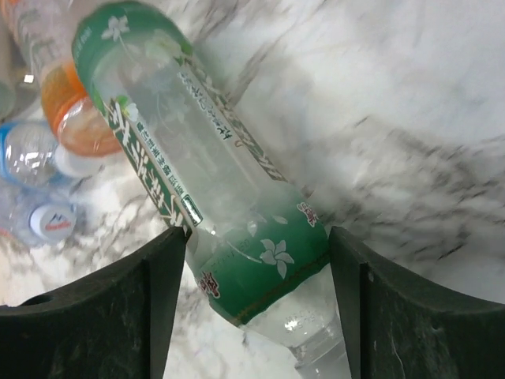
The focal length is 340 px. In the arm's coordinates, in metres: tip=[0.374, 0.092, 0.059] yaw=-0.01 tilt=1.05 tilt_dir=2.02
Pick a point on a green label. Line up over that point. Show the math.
Green label: pixel (262, 254)
Going straight down, the gripper lands at: (255, 234)
Gap right in the image ≈ 0.012 m
Gap up in the image ≈ -0.006 m
Image right, in the arm's axes = (cos(yaw), sin(yaw)) = (cos(-0.01), sin(-0.01)) = (1.000, -0.010)
Image up, in the arm's axes = (-sin(yaw), cos(yaw)) = (0.010, 1.000)
Move = gap right × image right + gap up × image up = 0.012 × (1.000, -0.010) + (-0.006) × (0.010, 1.000) = (0.012, -0.006) m
Target = tip + move = (0.374, 0.092) + (0.012, -0.006) = (0.386, 0.086) m
Distance to move = √(0.012² + (-0.006)²) = 0.013 m
Lined up to begin with (within 0.02 m)? 0.013 < 0.02, so yes
